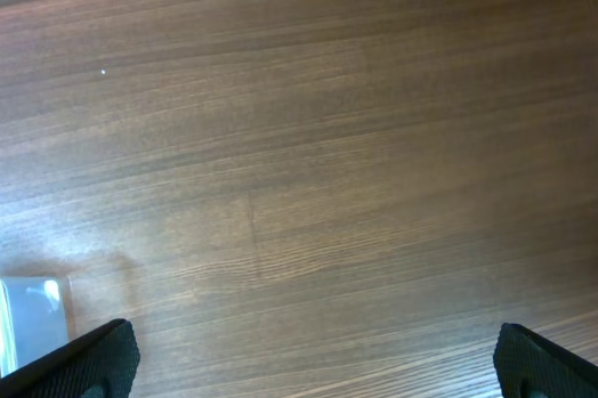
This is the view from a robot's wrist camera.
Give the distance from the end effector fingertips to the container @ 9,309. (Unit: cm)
33.2

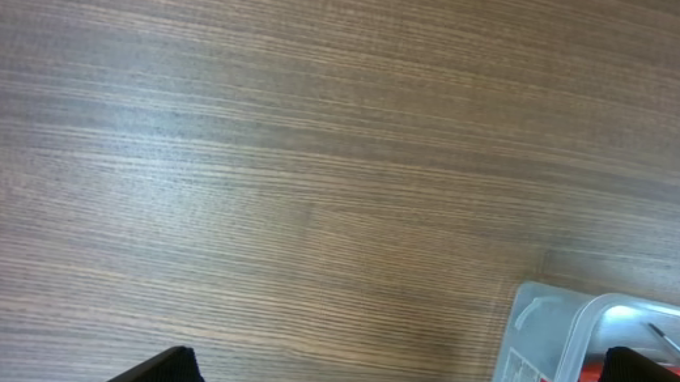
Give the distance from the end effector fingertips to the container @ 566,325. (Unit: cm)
14.2

